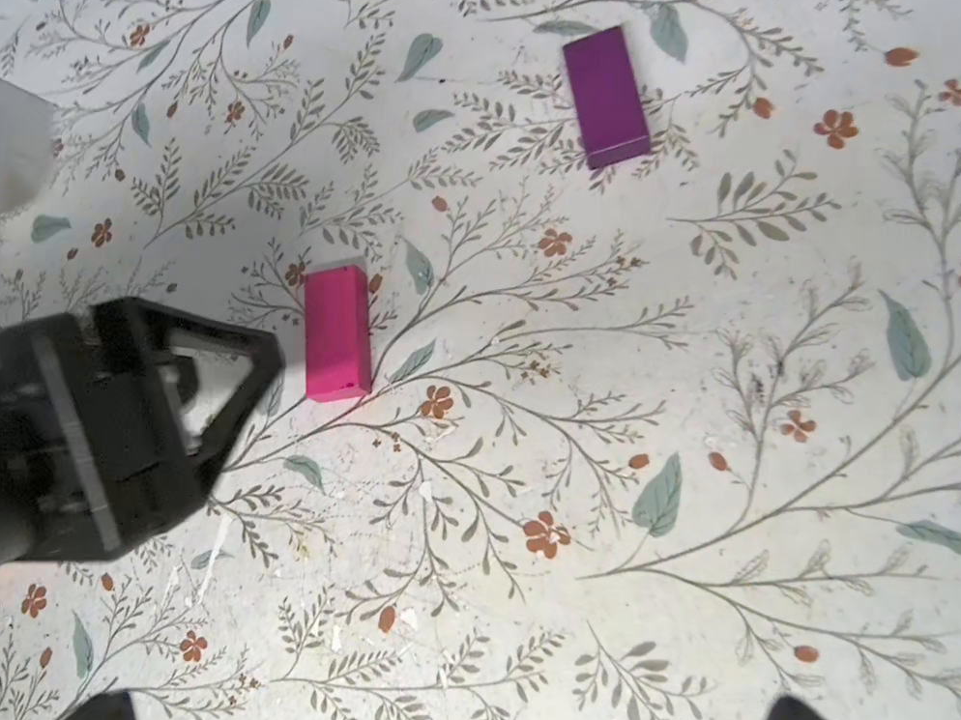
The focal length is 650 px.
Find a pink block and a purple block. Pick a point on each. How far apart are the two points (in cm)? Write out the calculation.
Pink block: pixel (339, 377), depth ~ 31.4 cm
Purple block: pixel (610, 115), depth ~ 30.3 cm
Gap across the image ~ 17.1 cm
Depth gap = 31.4 - 30.3 = 1.1 cm
Straight-line distance = sqrt(gap across the image**2 + depth gap**2) = sqrt(17.1**2 + 1.1**2) = 17.1 cm
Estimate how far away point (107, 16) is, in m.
0.45
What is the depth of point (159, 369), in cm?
19.9
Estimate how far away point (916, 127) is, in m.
0.28
